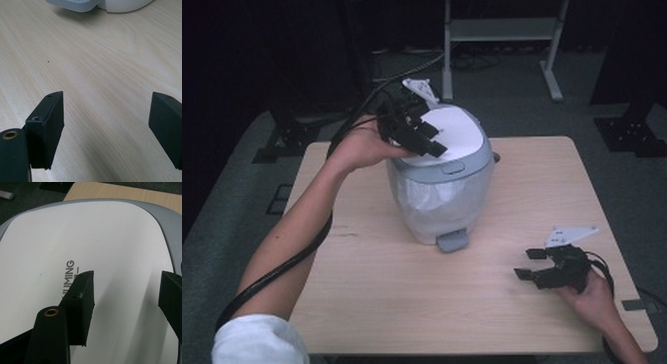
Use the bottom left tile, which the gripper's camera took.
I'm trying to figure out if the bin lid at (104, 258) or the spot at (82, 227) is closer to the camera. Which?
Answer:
the bin lid at (104, 258)
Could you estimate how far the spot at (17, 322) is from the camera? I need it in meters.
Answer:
0.113 meters
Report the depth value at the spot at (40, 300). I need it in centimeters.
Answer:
12.2 centimeters
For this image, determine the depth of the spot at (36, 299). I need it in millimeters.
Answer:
131 millimeters
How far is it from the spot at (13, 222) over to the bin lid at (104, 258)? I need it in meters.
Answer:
0.102 meters
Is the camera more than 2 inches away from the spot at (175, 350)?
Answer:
yes
